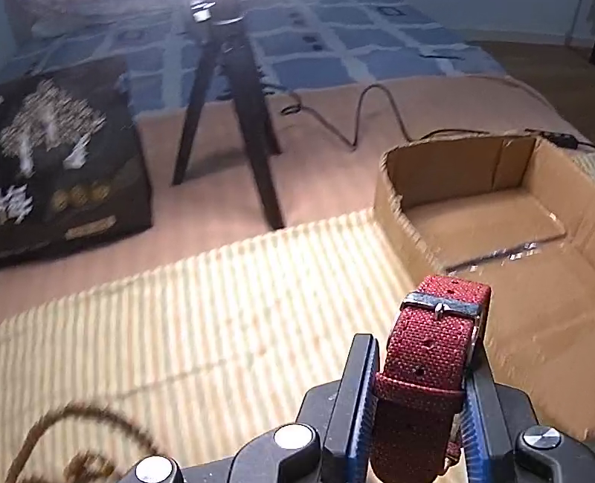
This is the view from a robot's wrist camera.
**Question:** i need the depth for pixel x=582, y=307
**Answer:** 298 millimeters

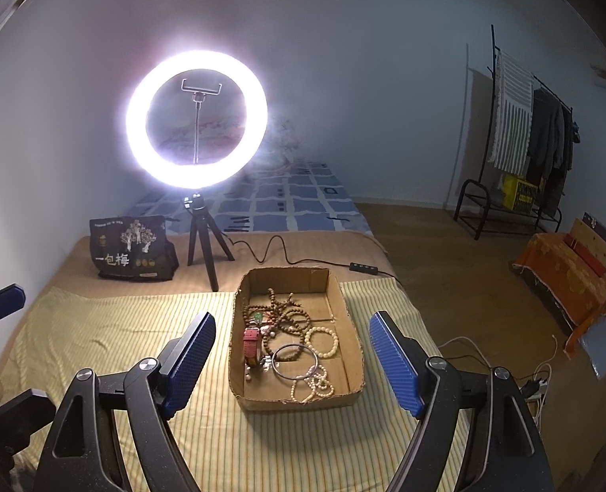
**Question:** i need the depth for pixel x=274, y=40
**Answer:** 1188 millimeters

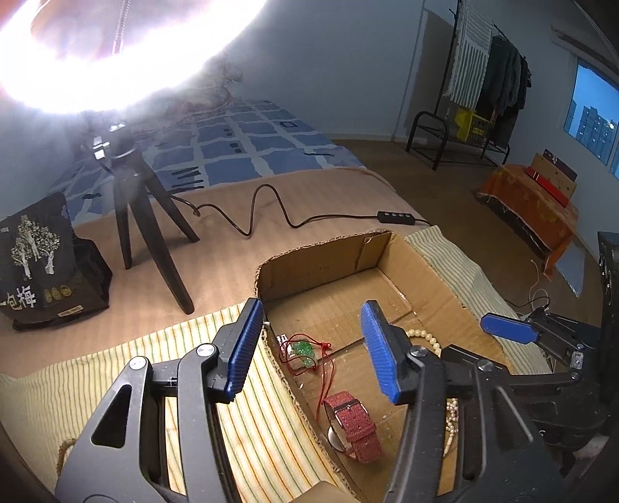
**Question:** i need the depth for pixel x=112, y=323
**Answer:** 196 millimeters

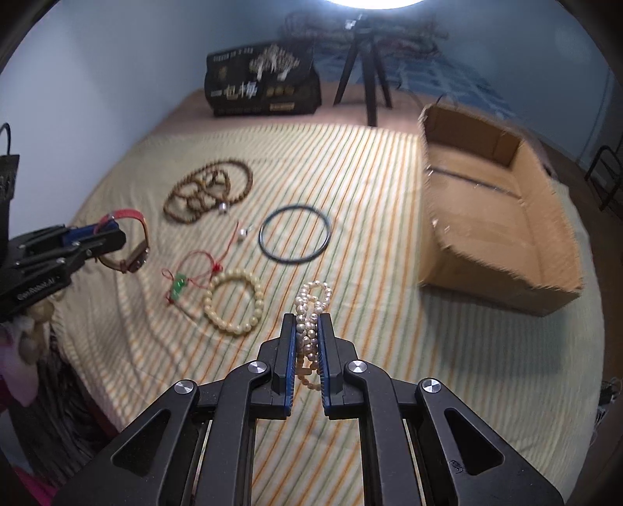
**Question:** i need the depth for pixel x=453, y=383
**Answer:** 143 millimeters

